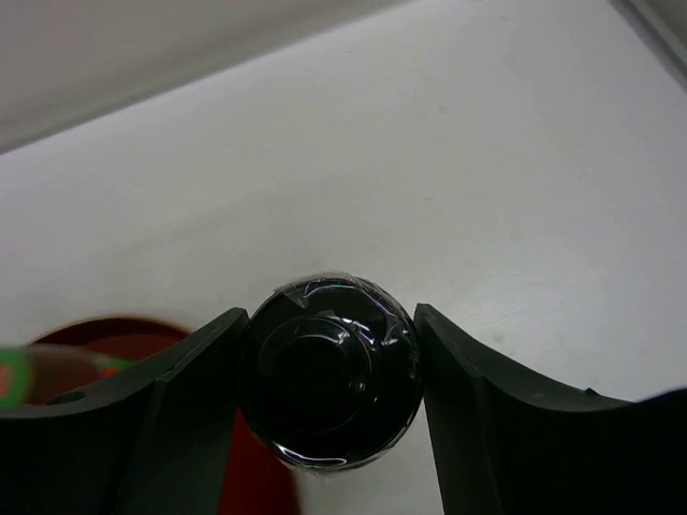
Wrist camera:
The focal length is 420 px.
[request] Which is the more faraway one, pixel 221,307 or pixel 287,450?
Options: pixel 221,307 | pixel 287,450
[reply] pixel 221,307
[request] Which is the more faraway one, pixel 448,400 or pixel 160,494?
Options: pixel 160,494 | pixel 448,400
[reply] pixel 448,400
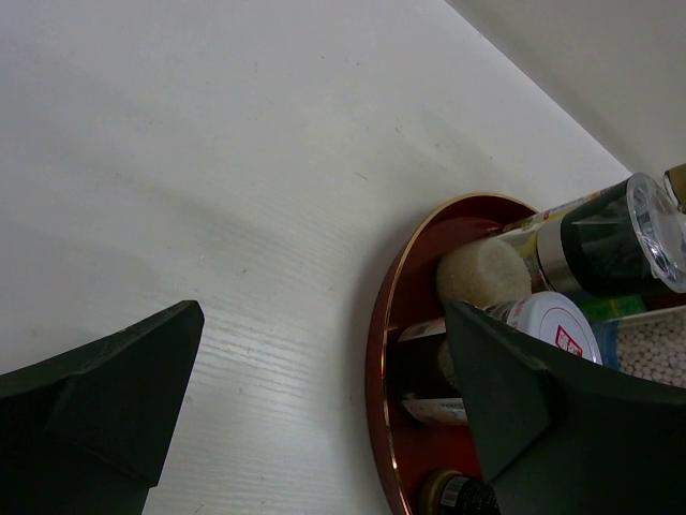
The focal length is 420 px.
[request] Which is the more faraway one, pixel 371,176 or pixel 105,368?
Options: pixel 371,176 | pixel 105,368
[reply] pixel 371,176
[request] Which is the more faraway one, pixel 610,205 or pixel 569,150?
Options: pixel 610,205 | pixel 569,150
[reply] pixel 569,150
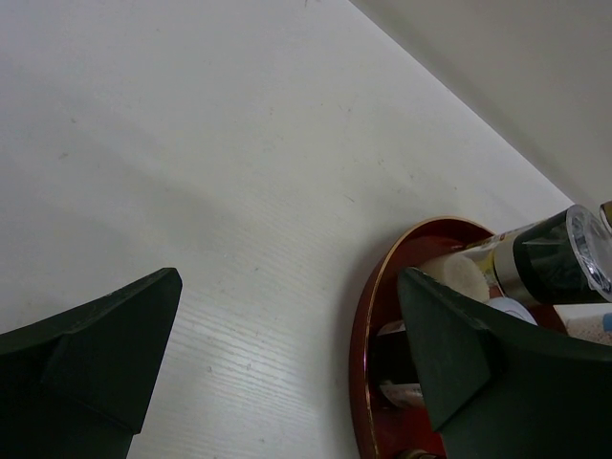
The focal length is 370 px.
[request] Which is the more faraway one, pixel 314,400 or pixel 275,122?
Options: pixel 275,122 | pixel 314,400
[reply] pixel 275,122
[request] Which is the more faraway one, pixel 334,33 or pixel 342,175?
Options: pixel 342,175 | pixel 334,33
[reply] pixel 334,33
